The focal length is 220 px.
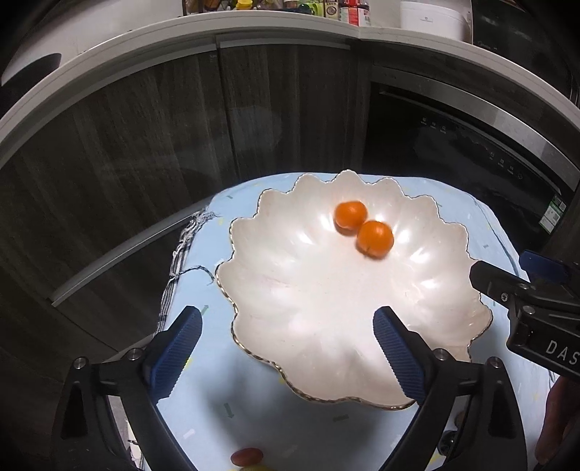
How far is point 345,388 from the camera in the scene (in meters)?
0.143

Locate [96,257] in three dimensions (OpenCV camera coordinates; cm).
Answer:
(-41.7, 2.3, 35.5)

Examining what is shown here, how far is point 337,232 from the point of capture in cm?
29.7

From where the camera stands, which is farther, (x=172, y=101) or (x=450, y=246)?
(x=172, y=101)

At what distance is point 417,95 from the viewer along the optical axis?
37.9cm

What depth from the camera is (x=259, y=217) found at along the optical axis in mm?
255

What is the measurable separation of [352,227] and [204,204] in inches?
13.17

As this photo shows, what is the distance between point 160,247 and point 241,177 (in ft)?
0.818

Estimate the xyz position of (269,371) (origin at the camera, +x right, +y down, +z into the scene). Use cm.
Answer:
(-1.6, 12.1, 19.0)

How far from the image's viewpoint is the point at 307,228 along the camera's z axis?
291 millimetres

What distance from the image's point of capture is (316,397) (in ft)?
0.383

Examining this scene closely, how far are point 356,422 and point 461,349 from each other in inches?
4.54

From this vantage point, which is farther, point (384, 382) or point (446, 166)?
point (446, 166)

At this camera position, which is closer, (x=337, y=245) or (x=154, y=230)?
(x=337, y=245)

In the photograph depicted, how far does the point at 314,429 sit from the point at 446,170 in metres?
0.591

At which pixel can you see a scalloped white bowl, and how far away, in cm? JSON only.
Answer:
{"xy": [254, 290], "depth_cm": 21.8}

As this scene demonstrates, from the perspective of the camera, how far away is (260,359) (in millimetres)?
143

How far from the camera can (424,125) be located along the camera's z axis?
1.358 ft

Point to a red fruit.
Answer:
(247, 455)
